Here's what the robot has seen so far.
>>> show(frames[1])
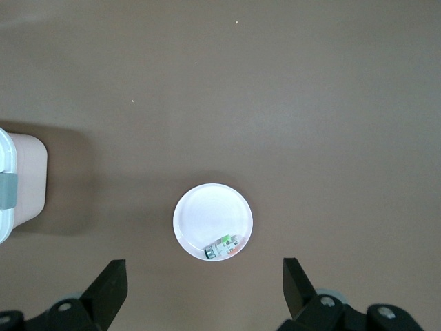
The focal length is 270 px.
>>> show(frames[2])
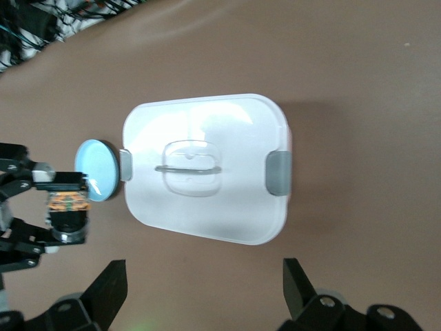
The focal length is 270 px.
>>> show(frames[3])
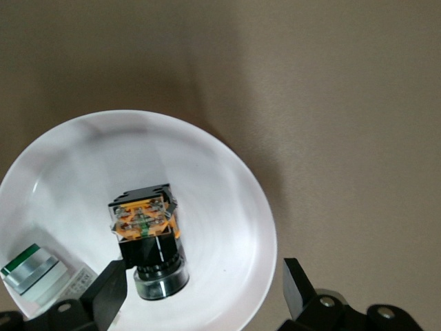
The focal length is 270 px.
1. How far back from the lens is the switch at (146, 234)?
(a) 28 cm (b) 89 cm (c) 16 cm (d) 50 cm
(c)
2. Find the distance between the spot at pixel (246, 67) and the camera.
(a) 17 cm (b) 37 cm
(a)
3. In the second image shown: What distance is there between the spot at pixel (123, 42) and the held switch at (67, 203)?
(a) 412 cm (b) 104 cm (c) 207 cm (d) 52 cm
(d)
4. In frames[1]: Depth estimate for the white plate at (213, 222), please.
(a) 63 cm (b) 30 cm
(a)
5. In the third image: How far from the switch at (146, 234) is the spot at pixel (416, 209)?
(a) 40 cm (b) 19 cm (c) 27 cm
(b)
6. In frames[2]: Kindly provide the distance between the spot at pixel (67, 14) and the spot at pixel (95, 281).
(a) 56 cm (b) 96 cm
(b)
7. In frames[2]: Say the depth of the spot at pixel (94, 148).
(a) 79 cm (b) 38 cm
(a)
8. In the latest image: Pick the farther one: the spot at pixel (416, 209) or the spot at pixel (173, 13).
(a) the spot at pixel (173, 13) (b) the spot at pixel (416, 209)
(b)
